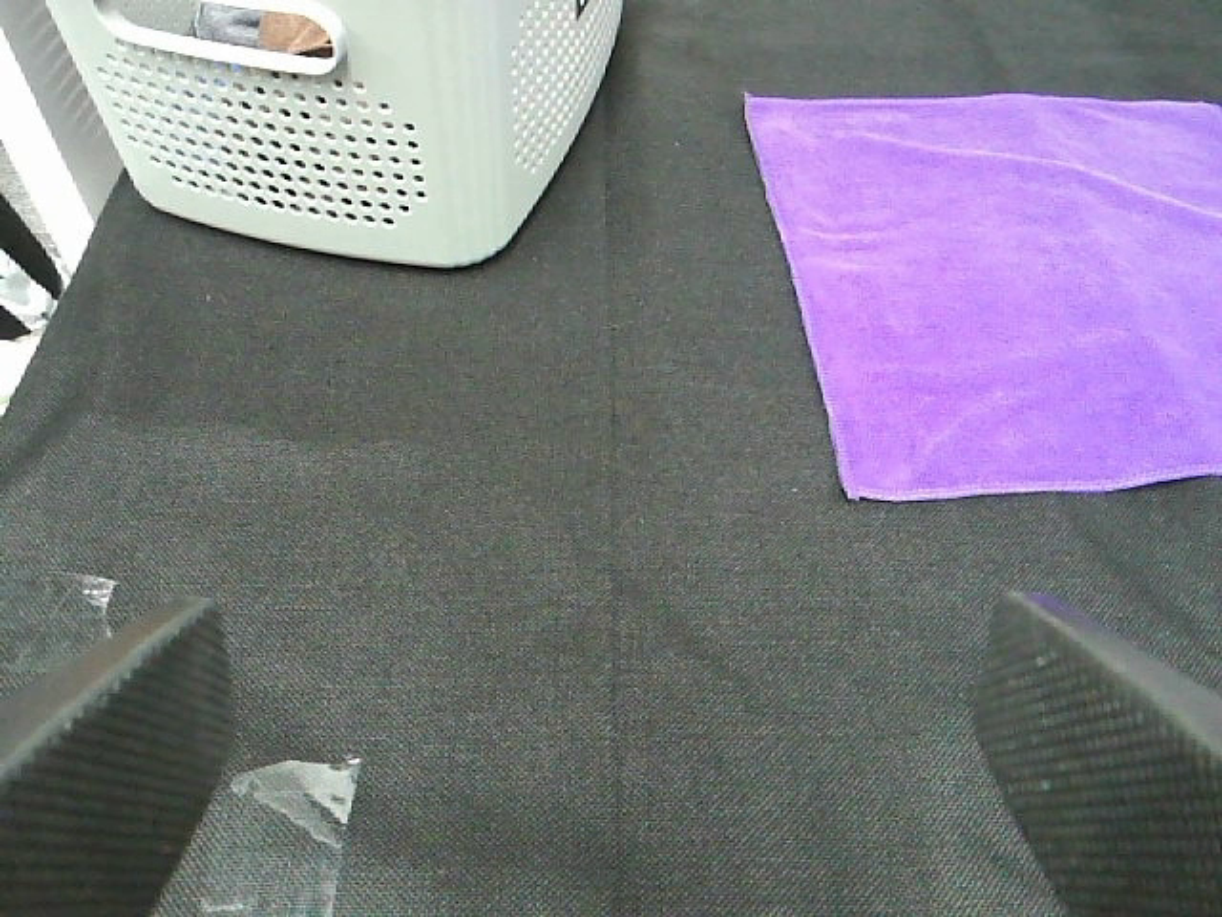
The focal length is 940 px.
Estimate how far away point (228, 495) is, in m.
0.437
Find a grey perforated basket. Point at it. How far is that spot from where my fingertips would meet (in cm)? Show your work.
Where the fingertips would meet: pixel (606, 664), depth ≈ 12.1 cm
Grey perforated basket: pixel (346, 115), depth ≈ 45.5 cm
Ahead = object depth - fingertip depth = 45.5 - 12.1 = 33.4 cm
Right of the fingertips ≈ -12.5 cm
Down from the fingertips ≈ -17.6 cm
Distance = √(ahead² + right² + down²) = √(33.4² + (-12.5)² + (-17.6)²) = 39.8 cm
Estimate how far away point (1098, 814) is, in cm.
9.7
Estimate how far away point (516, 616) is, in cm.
40.1
